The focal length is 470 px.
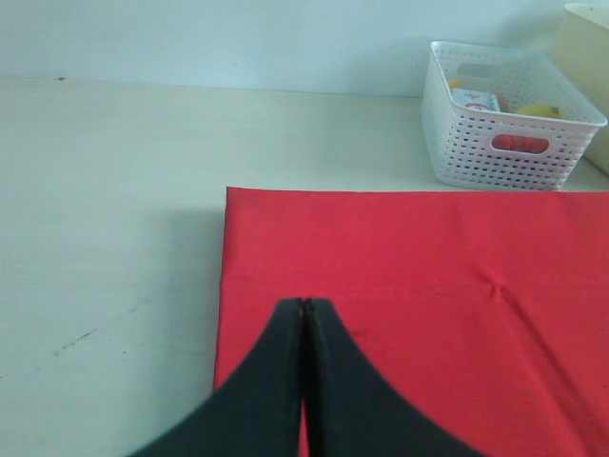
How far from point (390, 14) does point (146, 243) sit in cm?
43.2

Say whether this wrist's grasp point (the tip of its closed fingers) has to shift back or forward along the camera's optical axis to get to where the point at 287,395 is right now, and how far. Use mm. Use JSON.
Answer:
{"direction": "back", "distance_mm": 46}

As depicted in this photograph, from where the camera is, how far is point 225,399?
2.84 inches

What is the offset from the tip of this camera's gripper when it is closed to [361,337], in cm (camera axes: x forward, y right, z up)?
(19.4, 3.7, -5.5)

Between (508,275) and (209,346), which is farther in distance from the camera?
(508,275)

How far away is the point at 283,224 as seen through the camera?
1.281 ft

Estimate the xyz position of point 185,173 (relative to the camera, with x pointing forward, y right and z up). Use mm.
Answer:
(476, -119, 34)

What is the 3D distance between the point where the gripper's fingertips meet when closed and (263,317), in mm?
202

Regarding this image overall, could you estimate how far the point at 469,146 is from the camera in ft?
1.517

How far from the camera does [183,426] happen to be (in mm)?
65

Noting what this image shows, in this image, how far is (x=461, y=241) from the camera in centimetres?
39.5

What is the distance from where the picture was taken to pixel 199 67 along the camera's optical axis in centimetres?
63.8

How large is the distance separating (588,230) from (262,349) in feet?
1.379

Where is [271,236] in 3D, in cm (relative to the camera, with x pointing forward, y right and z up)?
(37.8, -2.5, -2.4)

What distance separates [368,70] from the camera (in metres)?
0.654

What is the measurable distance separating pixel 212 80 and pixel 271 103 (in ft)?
0.304

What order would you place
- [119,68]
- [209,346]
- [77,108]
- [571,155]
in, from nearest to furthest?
[209,346] < [571,155] < [77,108] < [119,68]

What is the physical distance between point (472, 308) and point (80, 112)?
485mm

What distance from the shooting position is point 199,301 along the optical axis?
0.342 metres

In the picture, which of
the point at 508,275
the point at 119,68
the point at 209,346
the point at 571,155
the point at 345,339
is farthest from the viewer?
the point at 119,68

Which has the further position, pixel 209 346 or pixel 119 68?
pixel 119 68

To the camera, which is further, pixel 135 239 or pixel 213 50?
pixel 213 50

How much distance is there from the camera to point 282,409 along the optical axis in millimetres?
69

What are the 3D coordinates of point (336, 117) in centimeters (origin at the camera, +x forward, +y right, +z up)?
(60.8, 4.4, 11.7)

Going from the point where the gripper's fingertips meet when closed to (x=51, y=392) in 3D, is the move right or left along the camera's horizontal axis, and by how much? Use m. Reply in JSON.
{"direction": "left", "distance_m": 0.149}

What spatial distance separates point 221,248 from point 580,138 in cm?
34.5

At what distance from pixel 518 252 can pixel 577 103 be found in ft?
0.674
